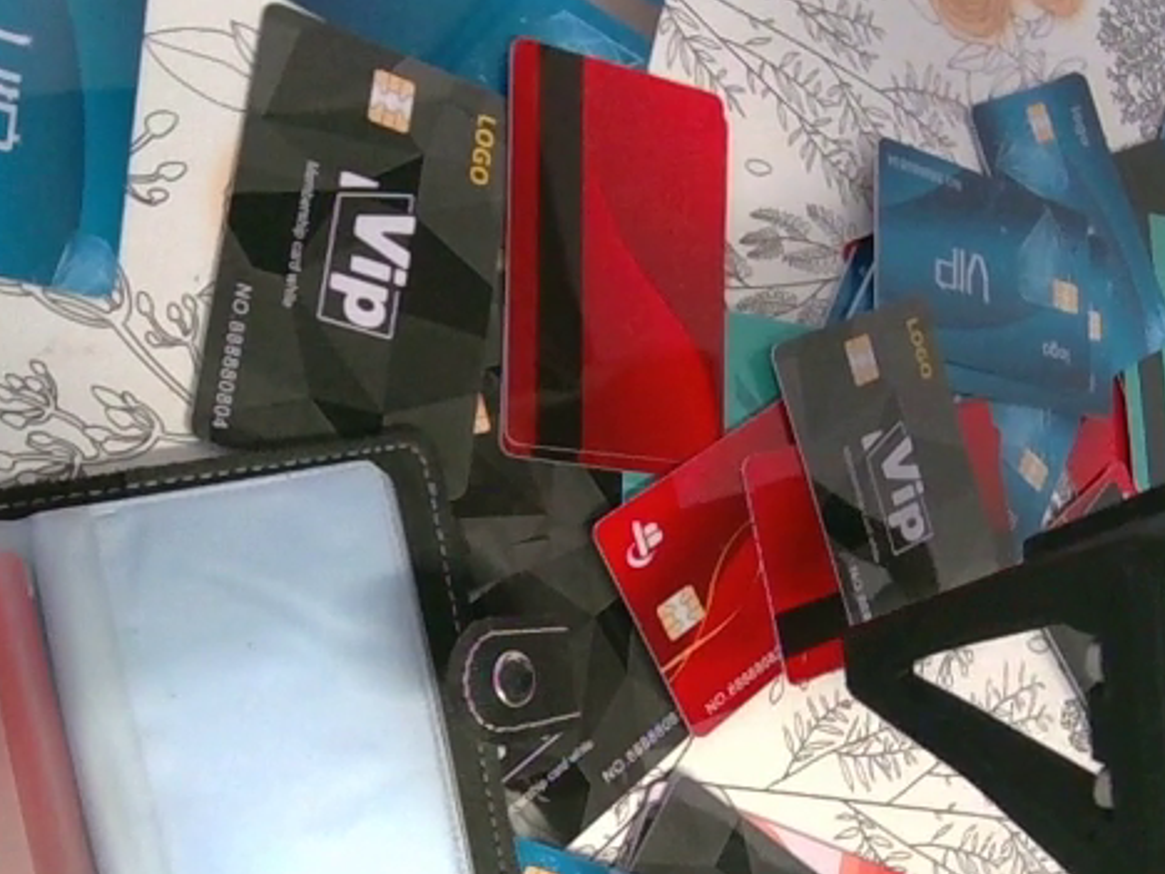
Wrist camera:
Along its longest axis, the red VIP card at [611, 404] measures 3 inches.
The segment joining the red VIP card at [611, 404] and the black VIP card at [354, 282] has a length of 2 inches.
